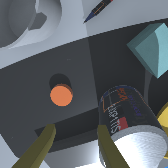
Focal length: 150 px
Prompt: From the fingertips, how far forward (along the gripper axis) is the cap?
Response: About 103 millimeters.

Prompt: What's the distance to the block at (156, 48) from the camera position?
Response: About 152 millimeters.

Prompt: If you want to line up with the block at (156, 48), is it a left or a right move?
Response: Right.

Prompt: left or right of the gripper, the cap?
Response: Left.

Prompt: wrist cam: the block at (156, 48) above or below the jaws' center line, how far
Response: Up 63 millimeters.

